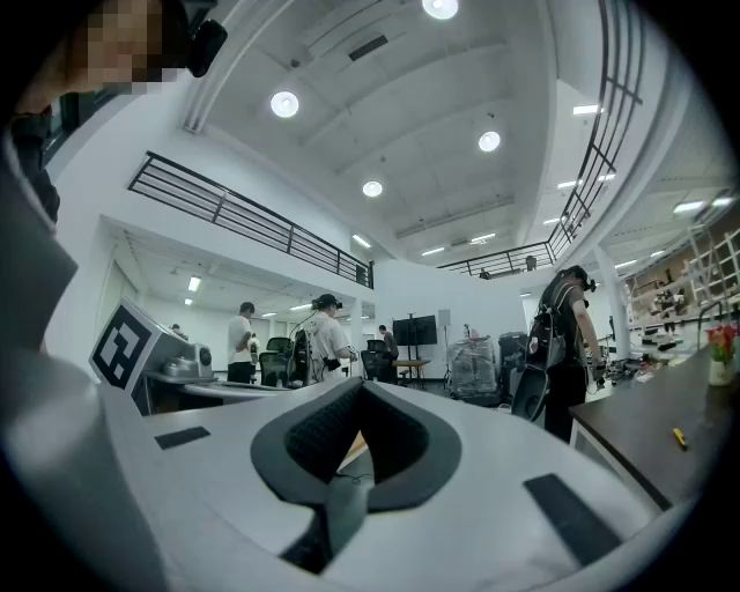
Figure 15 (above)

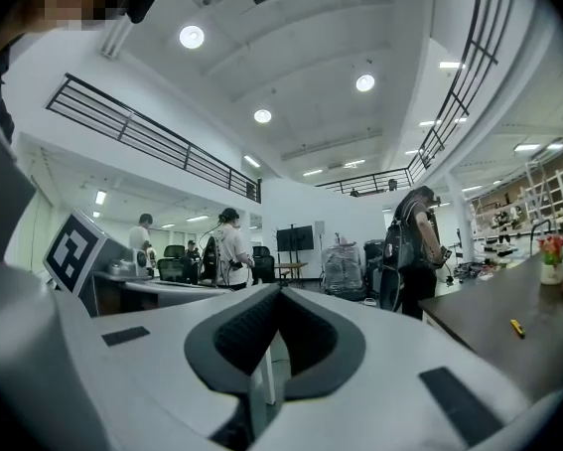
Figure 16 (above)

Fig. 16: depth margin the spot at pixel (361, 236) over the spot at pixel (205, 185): 0.6 m
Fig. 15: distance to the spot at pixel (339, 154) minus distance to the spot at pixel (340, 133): 0.6 m
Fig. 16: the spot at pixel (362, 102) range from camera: 4.1 m
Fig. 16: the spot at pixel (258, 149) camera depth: 5.6 m
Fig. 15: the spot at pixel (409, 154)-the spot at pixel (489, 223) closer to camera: the spot at pixel (409, 154)
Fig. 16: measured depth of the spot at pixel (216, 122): 3.7 m
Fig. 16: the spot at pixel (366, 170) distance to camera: 8.1 m
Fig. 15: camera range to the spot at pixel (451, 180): 4.9 m
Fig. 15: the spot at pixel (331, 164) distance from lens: 4.4 m
